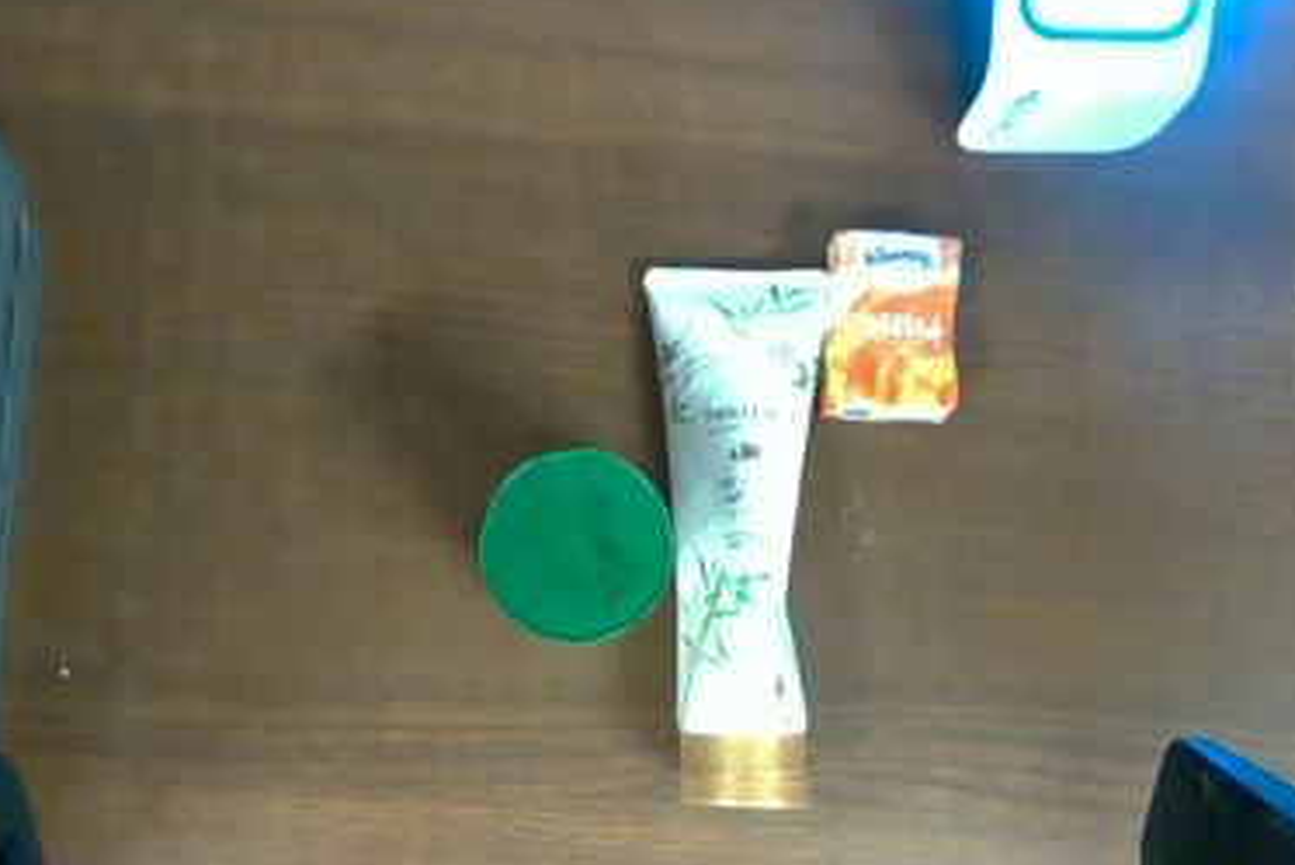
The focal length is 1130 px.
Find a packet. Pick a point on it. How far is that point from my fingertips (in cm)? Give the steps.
Where the fingertips would meet: at (591, 810), depth ≈ 9.5 cm
Packet: at (894, 269), depth ≈ 45.9 cm
Forward = object depth − fingertip depth = 45.9 − 9.5 = 36.4 cm
Right of the fingertips ≈ 11.9 cm
Down from the fingertips ≈ -9.2 cm
Straight-line distance = √(forward² + right² + down²) = √(36.4² + 11.9² + (-9.2)²) = 39.4 cm
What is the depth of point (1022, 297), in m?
0.49
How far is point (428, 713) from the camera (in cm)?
45.0
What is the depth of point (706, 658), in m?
0.42
